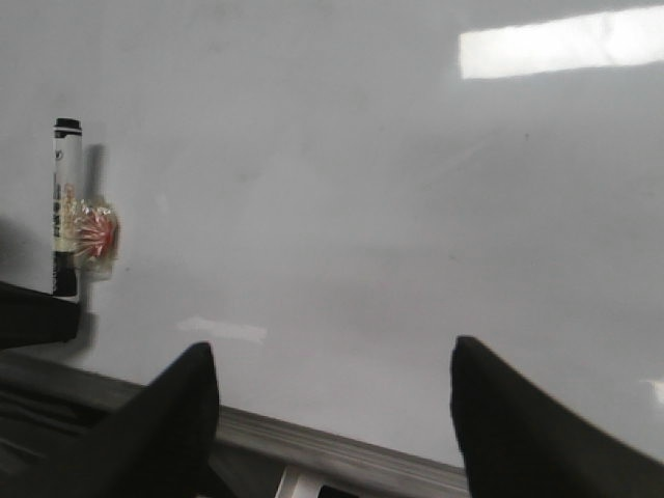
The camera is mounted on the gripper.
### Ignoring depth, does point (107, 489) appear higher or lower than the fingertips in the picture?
Lower

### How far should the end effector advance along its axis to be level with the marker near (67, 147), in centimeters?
21.3 centimeters

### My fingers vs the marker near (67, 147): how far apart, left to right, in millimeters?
Left: 160 millimeters

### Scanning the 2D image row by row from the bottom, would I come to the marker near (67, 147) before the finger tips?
No

